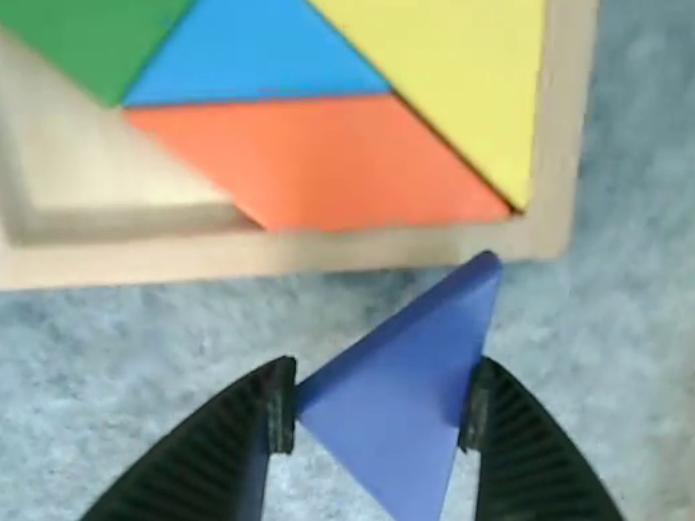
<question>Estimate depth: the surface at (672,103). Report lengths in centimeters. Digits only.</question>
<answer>12.8</answer>
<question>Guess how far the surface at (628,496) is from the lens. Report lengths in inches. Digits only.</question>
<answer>7.0</answer>
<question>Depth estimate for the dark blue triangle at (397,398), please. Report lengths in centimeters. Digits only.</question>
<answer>11.5</answer>
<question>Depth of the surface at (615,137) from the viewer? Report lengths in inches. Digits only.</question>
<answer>5.1</answer>
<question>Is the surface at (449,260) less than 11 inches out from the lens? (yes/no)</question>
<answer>Yes.</answer>
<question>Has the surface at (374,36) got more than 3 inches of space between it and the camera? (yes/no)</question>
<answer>Yes.</answer>
